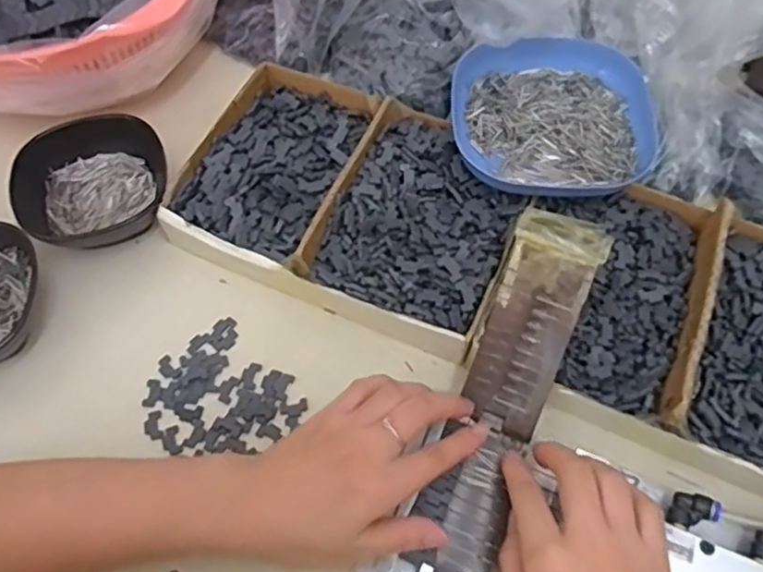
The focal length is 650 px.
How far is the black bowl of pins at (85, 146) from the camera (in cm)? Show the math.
Edges: (9, 181), (167, 181)
Real span ≈ 12.0 cm
Span in the image = 167 - 9 = 158 px
Distance = focal length · real span / span in the image = 650 · 12.0 / 158 = 49.4 cm
